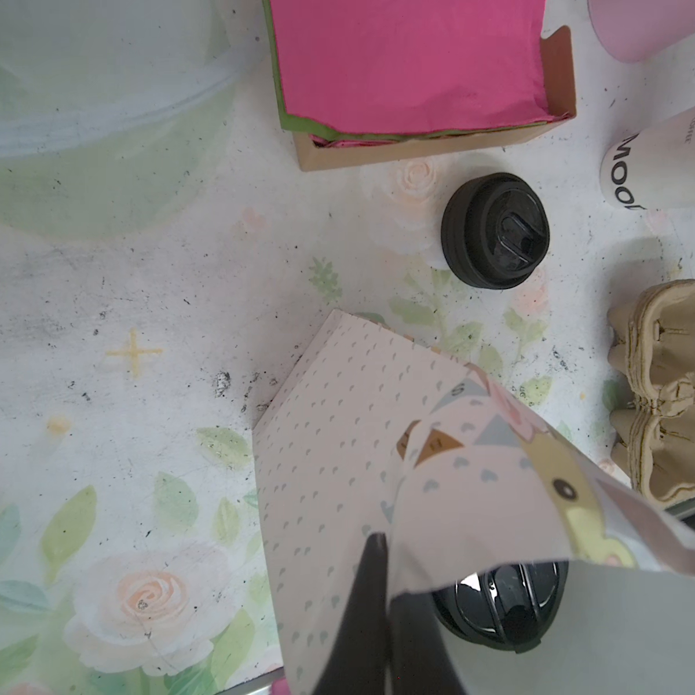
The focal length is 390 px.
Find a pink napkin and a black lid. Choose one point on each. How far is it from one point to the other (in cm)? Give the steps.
Pink napkin: at (386, 66), depth ≈ 25.7 cm
Black lid: at (494, 218), depth ≈ 30.9 cm
Difference in the image plane ≈ 11.6 cm
Depth difference = 30.9 − 25.7 = 5.2 cm
Total distance = √(difference in the image plane² + depth difference²) = √(11.6² + 5.2²) = 12.7 cm
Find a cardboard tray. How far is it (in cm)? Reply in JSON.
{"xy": [317, 157], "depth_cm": 26.0}
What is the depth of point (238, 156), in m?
0.272
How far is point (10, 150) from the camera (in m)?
0.229
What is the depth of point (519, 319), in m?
0.378
